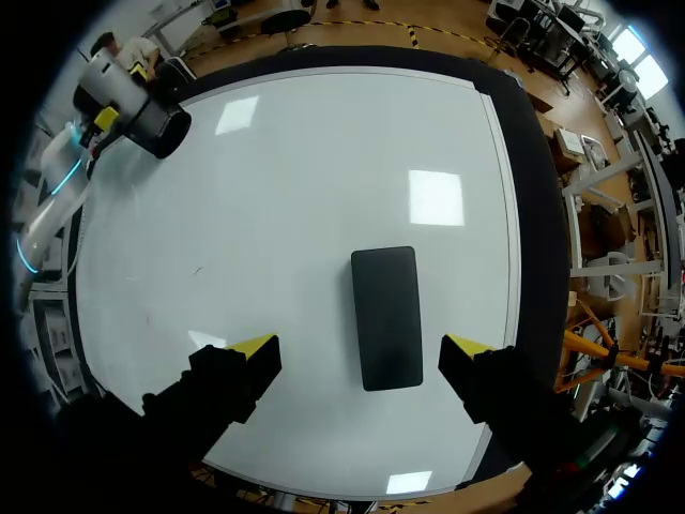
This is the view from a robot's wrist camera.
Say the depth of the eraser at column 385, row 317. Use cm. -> That's 15.2 centimetres.
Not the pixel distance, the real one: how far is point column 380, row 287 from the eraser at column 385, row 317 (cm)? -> About 2.1 centimetres.
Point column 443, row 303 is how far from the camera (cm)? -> Somewhere near 19.2 centimetres.
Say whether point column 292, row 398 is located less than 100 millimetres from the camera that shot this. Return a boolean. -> false
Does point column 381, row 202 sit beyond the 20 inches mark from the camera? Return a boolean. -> false
